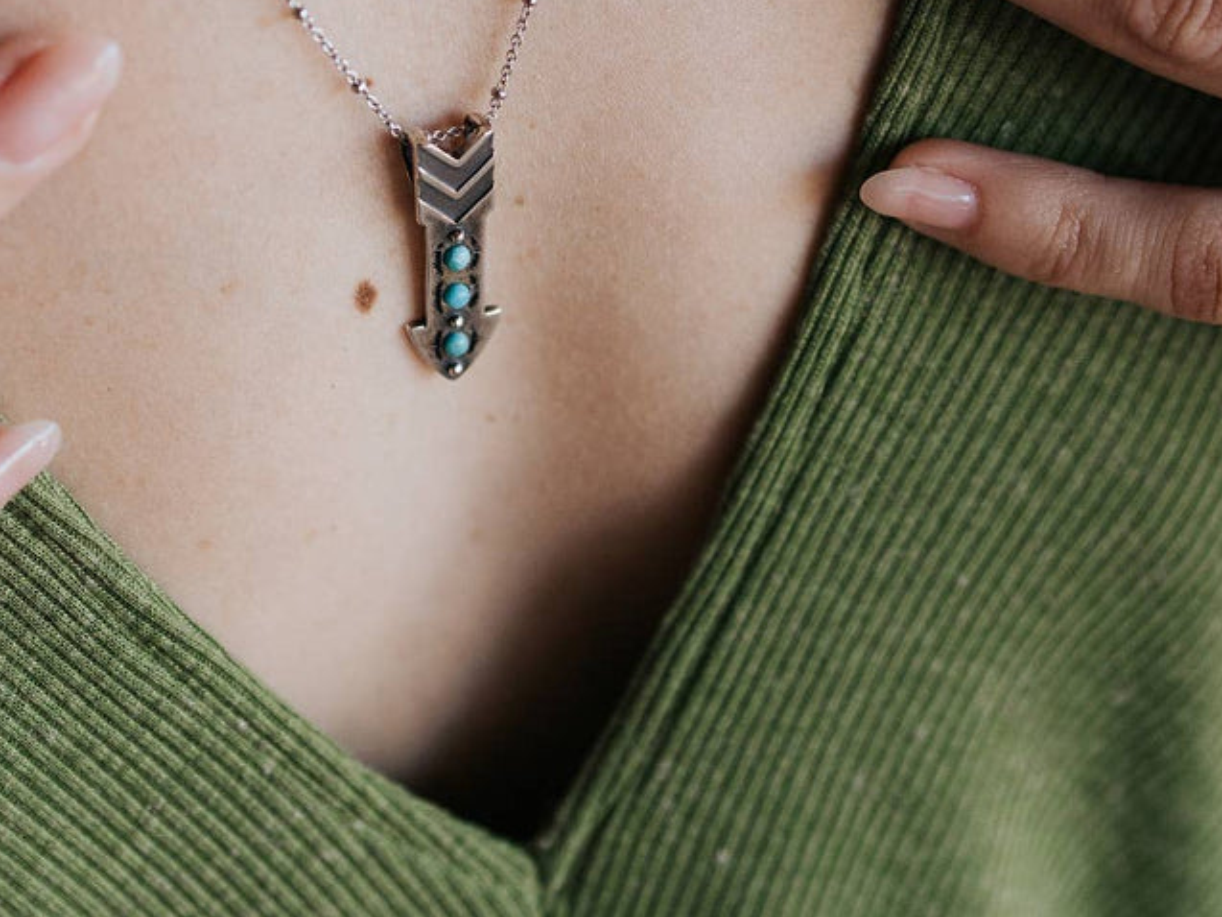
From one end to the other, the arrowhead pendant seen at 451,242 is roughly 1.1 in.
